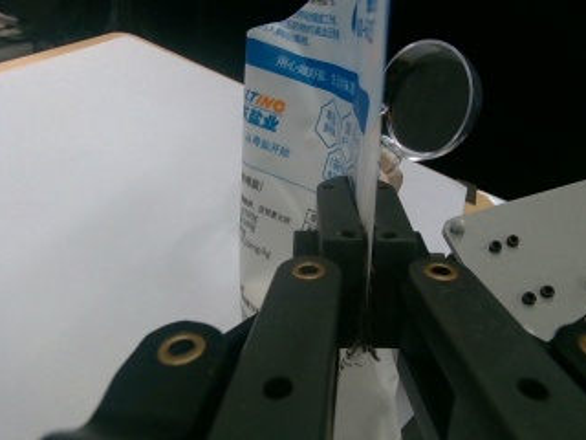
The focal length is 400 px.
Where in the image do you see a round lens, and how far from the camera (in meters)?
(427, 96), 0.274 meters

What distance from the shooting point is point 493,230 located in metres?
0.15

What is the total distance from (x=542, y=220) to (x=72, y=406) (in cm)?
25.4

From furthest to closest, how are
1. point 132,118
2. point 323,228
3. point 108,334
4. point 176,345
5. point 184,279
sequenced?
1. point 132,118
2. point 184,279
3. point 108,334
4. point 323,228
5. point 176,345

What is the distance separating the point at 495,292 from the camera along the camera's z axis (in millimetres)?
143

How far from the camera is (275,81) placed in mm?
149

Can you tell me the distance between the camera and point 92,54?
1.674ft

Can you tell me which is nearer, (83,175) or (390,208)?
(390,208)

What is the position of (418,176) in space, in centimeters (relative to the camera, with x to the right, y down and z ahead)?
(15.2, -5.2, 46.8)

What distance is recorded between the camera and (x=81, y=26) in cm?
155.9

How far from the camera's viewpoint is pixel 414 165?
484mm

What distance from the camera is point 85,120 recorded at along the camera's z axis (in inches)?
16.20

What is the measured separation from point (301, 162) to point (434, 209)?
317 millimetres

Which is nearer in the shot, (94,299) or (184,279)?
(94,299)

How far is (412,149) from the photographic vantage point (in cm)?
27.8

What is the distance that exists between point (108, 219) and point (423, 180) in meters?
0.34

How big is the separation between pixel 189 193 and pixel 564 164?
1.13 m

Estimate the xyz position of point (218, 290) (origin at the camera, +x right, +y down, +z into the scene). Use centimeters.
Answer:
(-5.4, 5.2, 30.0)
